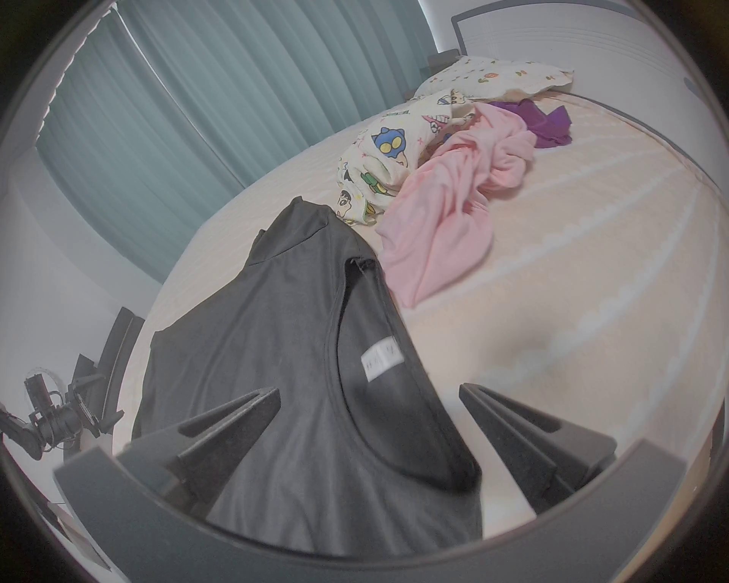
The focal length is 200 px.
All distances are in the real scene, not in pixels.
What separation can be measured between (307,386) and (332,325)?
56mm

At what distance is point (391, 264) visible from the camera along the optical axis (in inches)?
6.32

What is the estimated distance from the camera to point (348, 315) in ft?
0.57

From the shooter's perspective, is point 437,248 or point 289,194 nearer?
point 437,248

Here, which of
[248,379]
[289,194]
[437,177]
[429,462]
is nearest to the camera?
[429,462]

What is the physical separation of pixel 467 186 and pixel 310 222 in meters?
0.21

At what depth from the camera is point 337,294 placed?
18.1cm

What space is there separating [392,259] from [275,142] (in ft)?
4.93

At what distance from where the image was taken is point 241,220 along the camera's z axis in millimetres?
537

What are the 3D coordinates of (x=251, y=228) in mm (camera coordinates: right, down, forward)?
(-282, -157, 437)

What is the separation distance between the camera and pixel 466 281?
0.490ft

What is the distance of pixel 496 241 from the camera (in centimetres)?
15.7

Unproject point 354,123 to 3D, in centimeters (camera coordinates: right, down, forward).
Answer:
(-6.3, -116.0, 109.8)

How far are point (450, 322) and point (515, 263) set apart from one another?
0.256ft

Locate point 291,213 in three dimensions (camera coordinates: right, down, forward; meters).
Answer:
(-0.128, -0.139, 0.322)

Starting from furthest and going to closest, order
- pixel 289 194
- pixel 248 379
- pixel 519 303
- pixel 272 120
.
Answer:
pixel 272 120
pixel 289 194
pixel 248 379
pixel 519 303

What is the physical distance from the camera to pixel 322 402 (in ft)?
0.45

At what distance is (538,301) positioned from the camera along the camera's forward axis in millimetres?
115

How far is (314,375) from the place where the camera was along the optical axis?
0.15 m

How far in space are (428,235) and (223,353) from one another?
0.880 feet

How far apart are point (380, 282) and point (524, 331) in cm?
11.9

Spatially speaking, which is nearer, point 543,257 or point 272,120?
point 543,257

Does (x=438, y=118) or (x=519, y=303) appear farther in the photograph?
(x=438, y=118)
